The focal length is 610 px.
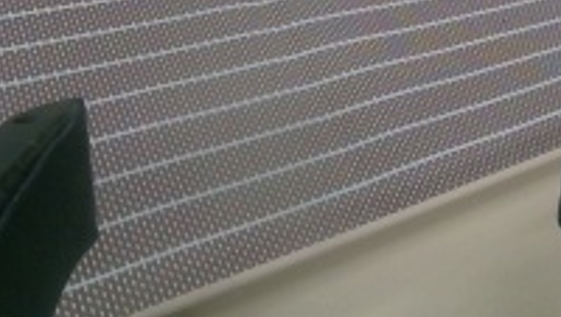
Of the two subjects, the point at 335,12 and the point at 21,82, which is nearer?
the point at 21,82

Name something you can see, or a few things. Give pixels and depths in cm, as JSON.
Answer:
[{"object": "tray", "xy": [377, 315], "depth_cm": 17.0}]

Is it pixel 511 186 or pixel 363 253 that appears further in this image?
pixel 511 186

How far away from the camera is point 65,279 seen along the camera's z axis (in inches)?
3.54

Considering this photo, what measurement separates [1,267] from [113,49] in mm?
132

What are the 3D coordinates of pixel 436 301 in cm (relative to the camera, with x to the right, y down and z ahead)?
(4.3, 4.0, 17.6)

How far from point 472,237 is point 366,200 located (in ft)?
0.11

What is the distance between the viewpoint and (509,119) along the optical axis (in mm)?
223

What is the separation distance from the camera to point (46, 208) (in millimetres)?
82

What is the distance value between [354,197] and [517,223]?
0.05m

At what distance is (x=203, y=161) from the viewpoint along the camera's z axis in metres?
0.18

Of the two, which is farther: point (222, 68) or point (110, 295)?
point (222, 68)

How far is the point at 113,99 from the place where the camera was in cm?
18.2

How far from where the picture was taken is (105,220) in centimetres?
16.5

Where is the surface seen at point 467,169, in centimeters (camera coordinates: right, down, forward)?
(6.2, 0.3, 20.6)

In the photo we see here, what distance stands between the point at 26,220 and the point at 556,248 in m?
0.17

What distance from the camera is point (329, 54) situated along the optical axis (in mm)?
214

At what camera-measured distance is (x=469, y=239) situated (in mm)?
189
